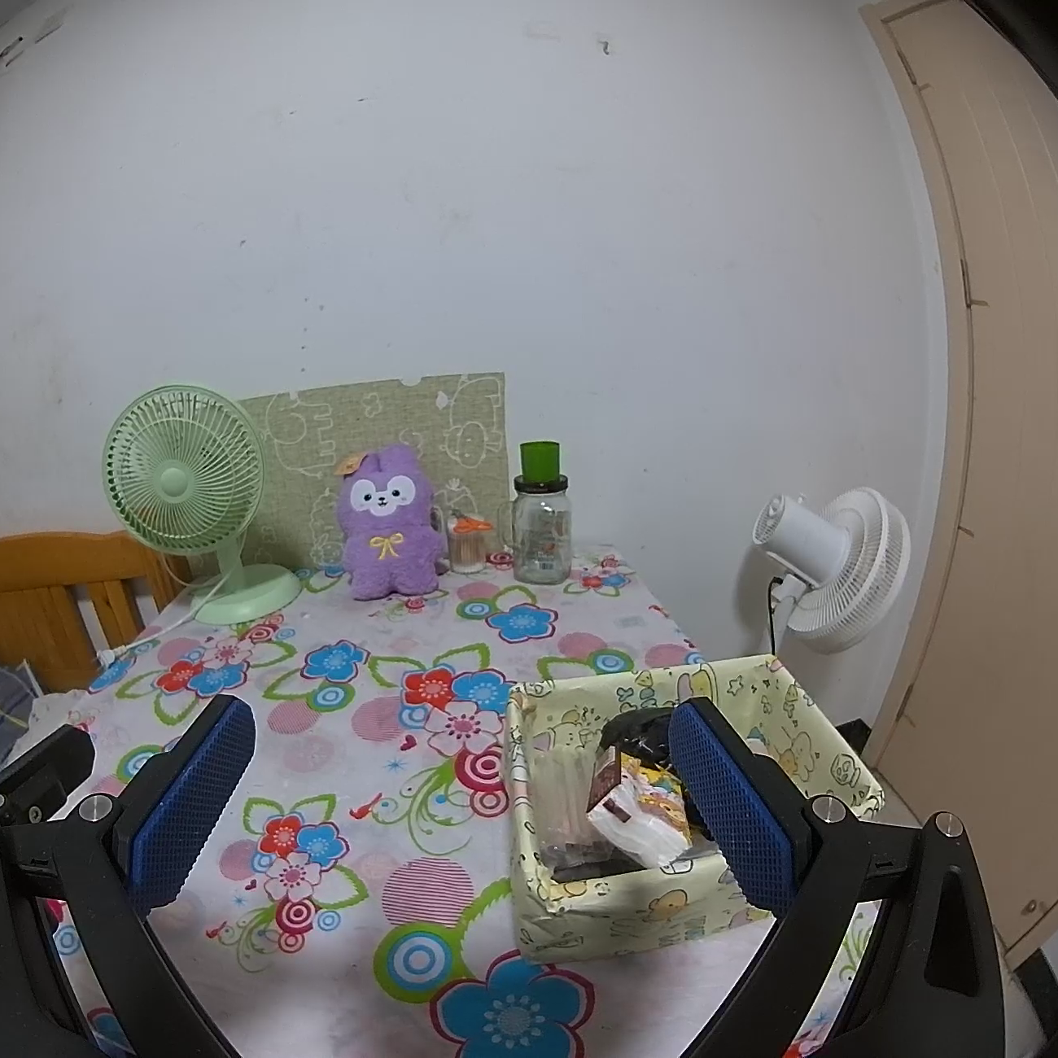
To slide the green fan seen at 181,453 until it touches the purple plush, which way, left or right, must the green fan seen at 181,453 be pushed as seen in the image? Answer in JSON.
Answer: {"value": "right"}
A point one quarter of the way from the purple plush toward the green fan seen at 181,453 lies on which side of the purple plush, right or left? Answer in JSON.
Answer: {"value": "left"}
